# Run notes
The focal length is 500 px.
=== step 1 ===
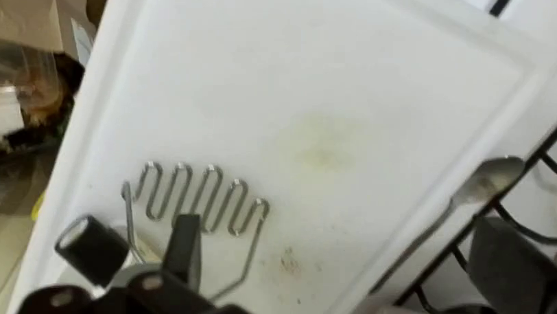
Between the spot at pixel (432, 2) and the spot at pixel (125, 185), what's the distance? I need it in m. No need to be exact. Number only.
0.25
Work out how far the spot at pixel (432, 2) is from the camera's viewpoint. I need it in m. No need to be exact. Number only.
0.33
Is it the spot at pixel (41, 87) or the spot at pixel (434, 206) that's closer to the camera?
spot at pixel (434, 206)
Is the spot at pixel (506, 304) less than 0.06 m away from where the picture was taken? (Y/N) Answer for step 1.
N
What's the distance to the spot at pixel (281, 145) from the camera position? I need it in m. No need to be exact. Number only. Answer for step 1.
0.37
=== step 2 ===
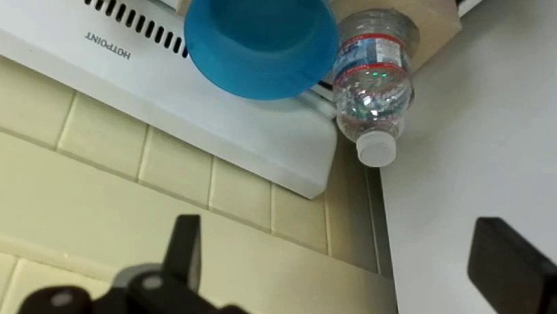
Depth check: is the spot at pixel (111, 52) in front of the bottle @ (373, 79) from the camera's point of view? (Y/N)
N
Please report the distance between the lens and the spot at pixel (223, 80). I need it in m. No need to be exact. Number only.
0.44
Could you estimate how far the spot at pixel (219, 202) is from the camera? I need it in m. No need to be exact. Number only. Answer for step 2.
0.55
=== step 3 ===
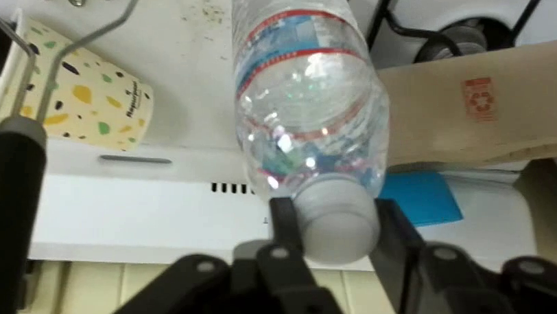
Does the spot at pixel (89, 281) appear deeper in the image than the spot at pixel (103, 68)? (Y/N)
Y
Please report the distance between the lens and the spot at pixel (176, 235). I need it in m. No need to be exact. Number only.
0.52
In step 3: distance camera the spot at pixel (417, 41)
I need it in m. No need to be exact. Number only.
0.48
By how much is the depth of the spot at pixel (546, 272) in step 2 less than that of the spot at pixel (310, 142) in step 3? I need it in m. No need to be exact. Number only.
0.06
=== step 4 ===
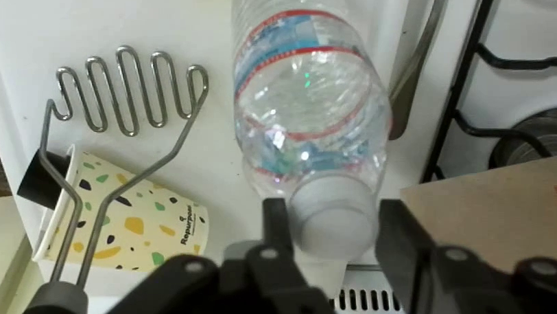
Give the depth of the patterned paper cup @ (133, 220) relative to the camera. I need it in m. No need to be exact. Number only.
0.33
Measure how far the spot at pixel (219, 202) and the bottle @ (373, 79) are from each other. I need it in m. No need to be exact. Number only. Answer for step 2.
0.23
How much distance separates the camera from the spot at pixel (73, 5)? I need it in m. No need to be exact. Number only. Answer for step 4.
0.31
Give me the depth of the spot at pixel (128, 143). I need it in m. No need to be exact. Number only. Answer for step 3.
0.39
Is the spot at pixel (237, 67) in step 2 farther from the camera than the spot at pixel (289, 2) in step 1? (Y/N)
Y
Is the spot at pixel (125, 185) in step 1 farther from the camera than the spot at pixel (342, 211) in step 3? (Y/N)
Y
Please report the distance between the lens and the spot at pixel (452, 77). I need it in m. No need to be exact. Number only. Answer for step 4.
0.41
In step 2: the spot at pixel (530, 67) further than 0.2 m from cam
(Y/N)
Y
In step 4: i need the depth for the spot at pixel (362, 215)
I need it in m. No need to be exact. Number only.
0.16
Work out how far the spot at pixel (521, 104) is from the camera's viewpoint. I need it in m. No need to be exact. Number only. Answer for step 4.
0.43
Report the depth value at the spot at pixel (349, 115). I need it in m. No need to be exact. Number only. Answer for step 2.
0.41
